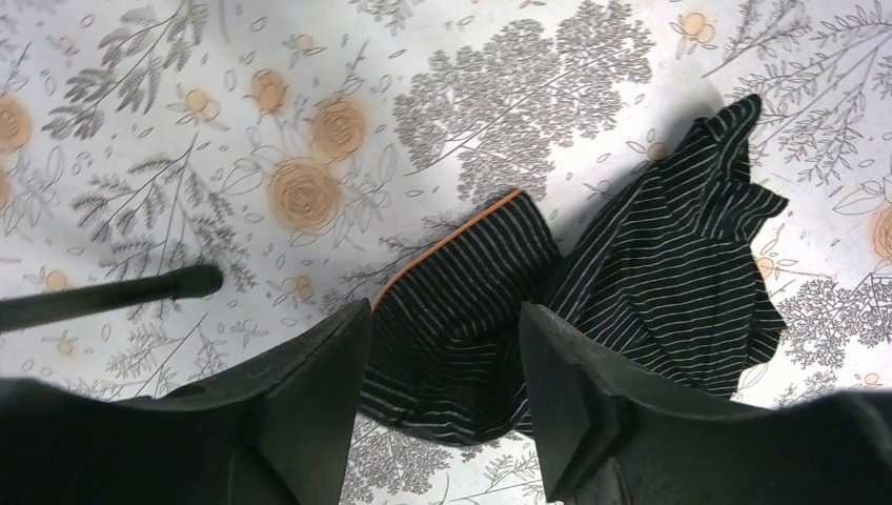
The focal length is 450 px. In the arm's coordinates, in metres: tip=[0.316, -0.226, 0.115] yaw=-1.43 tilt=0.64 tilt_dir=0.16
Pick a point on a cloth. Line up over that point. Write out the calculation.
Cloth: pixel (654, 286)
Spot straight below the gripper: (446, 251)
Error right in the picture ≈ 0.110 m
Error up in the picture ≈ -0.017 m
Picture right, in the arm's axes = (cos(yaw), sin(yaw)) = (cos(-1.43), sin(-1.43)) = (0.140, -0.990)
Picture up, in the arm's axes = (-sin(yaw), cos(yaw)) = (0.990, 0.140)
Move = error right × picture right + error up × picture up = 0.110 × (0.140, -0.990) + (-0.017) × (0.990, 0.140) = (-0.001, -0.111) m
New position = tip + move = (0.316, -0.226) + (-0.001, -0.111) = (0.315, -0.337) m
Distance to move = √((-0.001)² + (-0.111)²) = 0.111 m
Lined up before moving (within 0.02 m)? 0.111 ≥ 0.02, so no
